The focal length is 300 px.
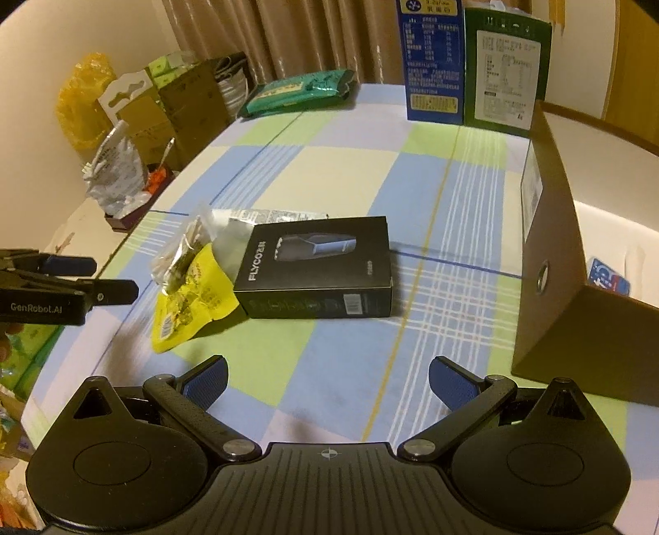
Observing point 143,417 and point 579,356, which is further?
point 579,356

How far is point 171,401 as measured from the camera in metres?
0.073

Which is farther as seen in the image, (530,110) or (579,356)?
(530,110)

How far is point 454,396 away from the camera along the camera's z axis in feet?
0.332

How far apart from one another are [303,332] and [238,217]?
0.159 metres

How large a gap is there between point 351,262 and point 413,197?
0.481ft

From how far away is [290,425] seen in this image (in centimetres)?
21.2

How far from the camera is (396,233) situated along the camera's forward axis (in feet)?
0.994

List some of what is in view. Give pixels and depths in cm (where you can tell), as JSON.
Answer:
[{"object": "yellow pouch", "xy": [190, 300], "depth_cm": 26.6}, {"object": "blue card", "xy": [609, 280]}, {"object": "brown cardboard box", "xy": [552, 255], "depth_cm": 16.0}, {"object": "black FLYCO box", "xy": [317, 268], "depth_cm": 24.1}]

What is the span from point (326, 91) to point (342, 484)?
0.571 m

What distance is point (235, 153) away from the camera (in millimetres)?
462

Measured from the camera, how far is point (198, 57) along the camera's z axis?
132.2 centimetres

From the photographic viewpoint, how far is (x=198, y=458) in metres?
0.051

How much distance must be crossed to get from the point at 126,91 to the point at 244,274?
1.402 metres

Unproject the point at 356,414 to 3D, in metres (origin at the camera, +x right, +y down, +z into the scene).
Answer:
(0.023, 0.095, 0.210)

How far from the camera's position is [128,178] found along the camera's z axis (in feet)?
2.941

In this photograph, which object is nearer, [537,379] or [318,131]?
[537,379]

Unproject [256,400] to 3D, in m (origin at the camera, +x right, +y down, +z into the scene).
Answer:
(-0.054, 0.092, 0.228)
